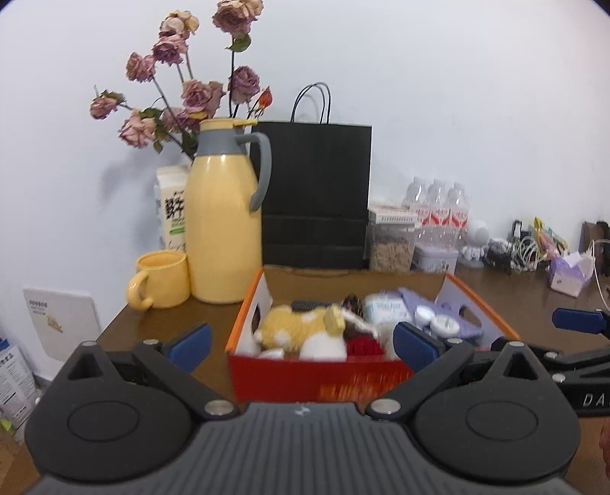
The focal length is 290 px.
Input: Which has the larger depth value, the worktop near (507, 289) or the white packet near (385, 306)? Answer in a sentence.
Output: Of the worktop near (507, 289) and the white packet near (385, 306), the one farther from the camera is the worktop.
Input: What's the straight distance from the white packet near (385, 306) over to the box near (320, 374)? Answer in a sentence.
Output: The segment joining the white packet near (385, 306) and the box near (320, 374) has a length of 184 mm.
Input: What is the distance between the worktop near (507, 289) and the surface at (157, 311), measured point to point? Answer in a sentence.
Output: distance from the worktop near (507, 289) to the surface at (157, 311) is roughly 758 mm
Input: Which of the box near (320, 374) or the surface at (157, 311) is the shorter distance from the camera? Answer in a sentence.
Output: Of the box near (320, 374) and the surface at (157, 311), the lower depth value goes to the box near (320, 374).
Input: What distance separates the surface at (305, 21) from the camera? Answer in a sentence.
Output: Along the camera's viewing axis, the surface at (305, 21) is 547 mm out.
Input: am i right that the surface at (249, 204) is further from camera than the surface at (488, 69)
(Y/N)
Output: N.
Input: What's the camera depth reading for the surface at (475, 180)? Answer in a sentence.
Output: Along the camera's viewing axis, the surface at (475, 180) is 701 mm out.
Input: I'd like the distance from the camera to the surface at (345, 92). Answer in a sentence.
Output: As far as I can tell, the surface at (345, 92) is 619 mm from the camera.
